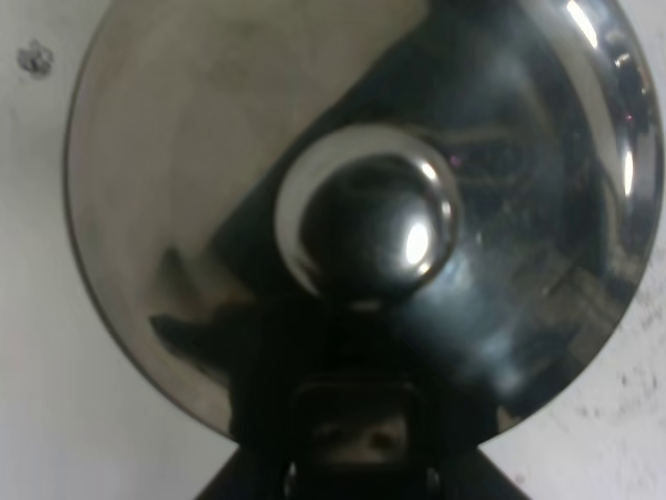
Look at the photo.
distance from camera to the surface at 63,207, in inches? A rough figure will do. ~8 in
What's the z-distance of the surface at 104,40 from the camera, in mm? ~180 mm
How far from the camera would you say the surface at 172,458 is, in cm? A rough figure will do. ~21 cm
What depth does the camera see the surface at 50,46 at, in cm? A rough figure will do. ~20 cm
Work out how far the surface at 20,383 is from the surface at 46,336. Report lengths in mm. ~18 mm
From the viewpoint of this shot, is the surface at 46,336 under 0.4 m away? yes
